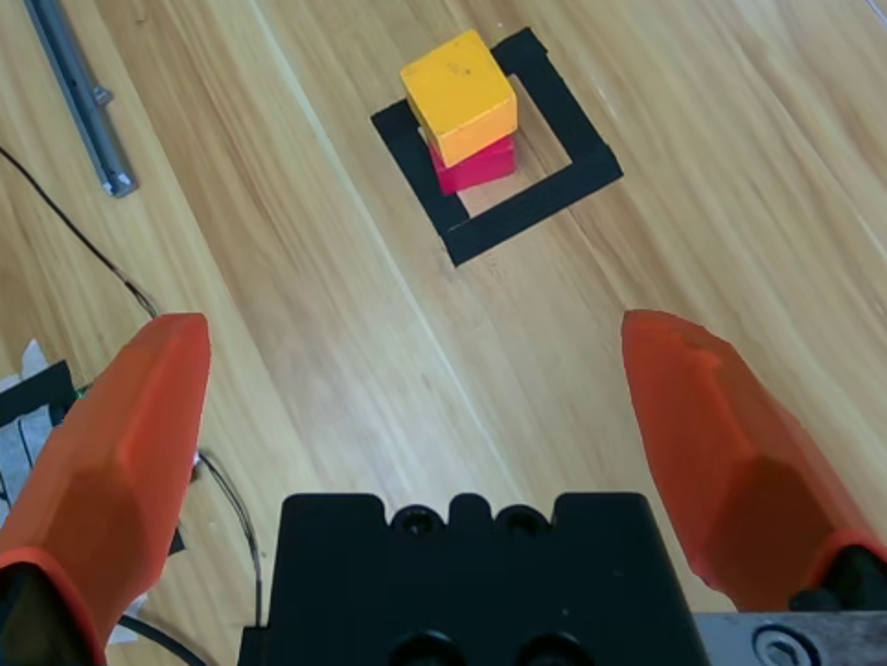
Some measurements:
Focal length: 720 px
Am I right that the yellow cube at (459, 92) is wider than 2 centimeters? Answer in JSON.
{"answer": true}
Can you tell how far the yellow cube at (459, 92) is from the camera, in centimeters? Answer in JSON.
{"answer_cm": 32.4}
